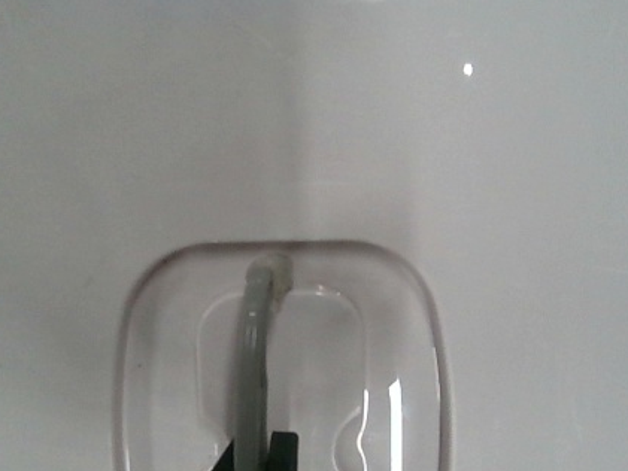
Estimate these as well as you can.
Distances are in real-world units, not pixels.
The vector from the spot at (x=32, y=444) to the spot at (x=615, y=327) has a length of 17.3 cm.
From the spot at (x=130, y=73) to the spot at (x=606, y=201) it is 13.7 cm.
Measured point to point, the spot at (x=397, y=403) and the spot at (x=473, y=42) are 10.4 cm apart.
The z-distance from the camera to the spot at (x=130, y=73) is 15.8 cm.
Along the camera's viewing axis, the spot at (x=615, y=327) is 16.7 cm out.
